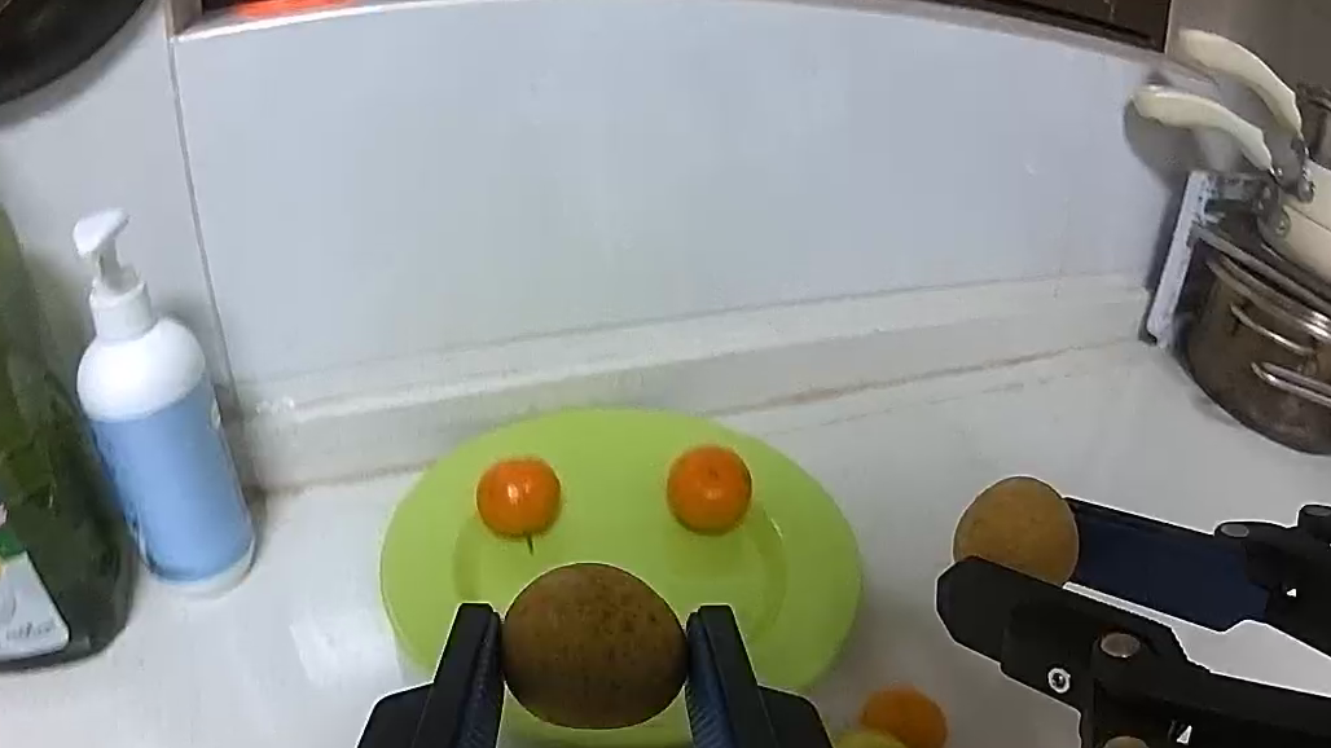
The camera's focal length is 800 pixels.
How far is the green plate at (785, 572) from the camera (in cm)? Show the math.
Real size ≈ 22.6 cm
Edges: (386, 534), (858, 556)
Apparent size = √((858 - 386)² + (556 - 534)²) = 473 px
Depth = focal length · real size / apparent size = 800 · 22.6 / 473 = 38.2 cm
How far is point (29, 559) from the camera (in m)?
0.273
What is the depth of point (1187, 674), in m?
0.092
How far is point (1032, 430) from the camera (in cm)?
48.3
